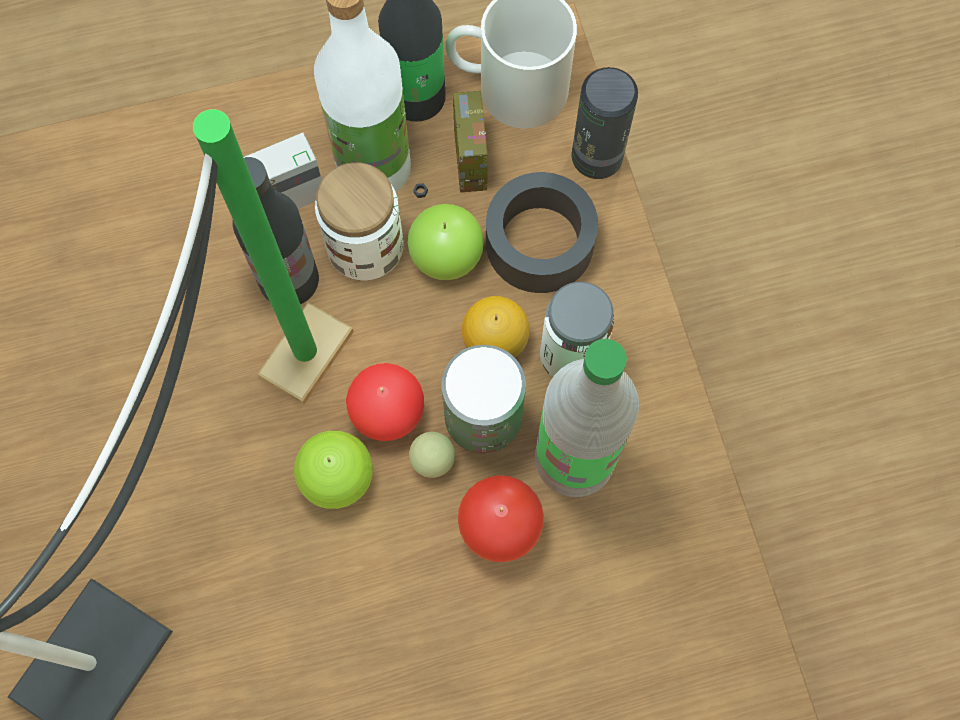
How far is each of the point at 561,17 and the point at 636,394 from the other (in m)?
0.43

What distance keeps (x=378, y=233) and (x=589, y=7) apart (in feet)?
4.49

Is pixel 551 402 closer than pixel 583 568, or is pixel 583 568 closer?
pixel 551 402

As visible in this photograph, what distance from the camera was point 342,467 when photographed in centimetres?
110.8

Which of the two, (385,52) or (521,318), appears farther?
(521,318)

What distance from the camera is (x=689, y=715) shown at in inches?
43.45

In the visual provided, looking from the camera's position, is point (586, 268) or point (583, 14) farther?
point (583, 14)

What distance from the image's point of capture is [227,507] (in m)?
1.16

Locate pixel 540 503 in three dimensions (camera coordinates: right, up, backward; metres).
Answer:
(0.054, -0.129, -1.117)

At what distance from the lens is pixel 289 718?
1.10m

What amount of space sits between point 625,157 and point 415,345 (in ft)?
0.97

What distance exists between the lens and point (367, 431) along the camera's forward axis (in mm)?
1139

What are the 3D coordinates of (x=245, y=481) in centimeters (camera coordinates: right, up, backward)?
(-22.1, -11.4, -116.9)

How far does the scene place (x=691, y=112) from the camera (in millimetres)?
2286

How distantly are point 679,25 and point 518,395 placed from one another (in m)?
1.47

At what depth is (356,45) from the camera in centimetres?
103.3

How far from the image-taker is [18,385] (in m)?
1.20
